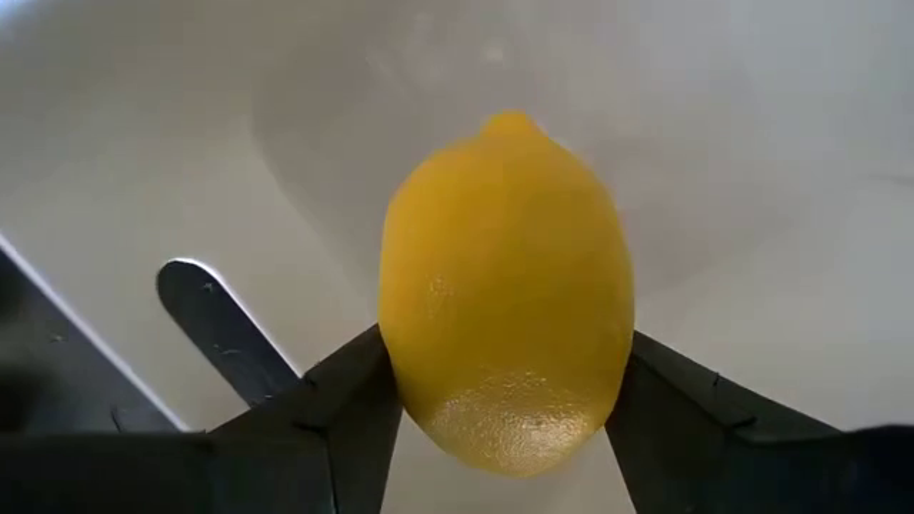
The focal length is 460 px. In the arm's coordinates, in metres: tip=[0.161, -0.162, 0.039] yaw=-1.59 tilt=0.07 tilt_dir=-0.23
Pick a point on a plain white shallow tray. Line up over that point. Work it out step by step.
Plain white shallow tray: pixel (743, 157)
Going straight down, the gripper lands at: (502, 341)
Offset right in the image ≈ 0.078 m
Offset up in the image ≈ 0.040 m
Image right, in the arm's axes = (cos(yaw), sin(yaw)) = (cos(-1.59), sin(-1.59)) = (-0.019, -1.000)
Image up, in the arm's axes = (-sin(yaw), cos(yaw)) = (1.000, -0.019)
Move = offset right × image right + offset up × image up = 0.078 × (-0.019, -1.000) + 0.040 × (1.000, -0.019) = (0.039, -0.079) m
New position = tip + move = (0.161, -0.162) + (0.039, -0.079) = (0.200, -0.241) m
Distance to move = √(0.039² + (-0.079)²) = 0.088 m
Already lined up (within 0.02 m)? 0.088 ≥ 0.02, so no
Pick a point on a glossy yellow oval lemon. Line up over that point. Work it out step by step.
Glossy yellow oval lemon: pixel (507, 293)
Going straight down, the gripper lands at: (502, 341)
Offset right in the image ≈ -0.002 m
Offset up in the image ≈ 0.021 m
Image right, in the arm's axes = (cos(yaw), sin(yaw)) = (cos(-1.59), sin(-1.59)) = (-0.019, -1.000)
Image up, in the arm's axes = (-sin(yaw), cos(yaw)) = (1.000, -0.019)
Move = offset right × image right + offset up × image up = -0.002 × (-0.019, -1.000) + 0.021 × (1.000, -0.019) = (0.021, 0.002) m
New position = tip + move = (0.161, -0.162) + (0.021, 0.002) = (0.182, -0.160) m
Distance to move = √(0.021² + 0.002²) = 0.021 m
Already lined up (within 0.02 m)? 0.021 ≥ 0.02, so no
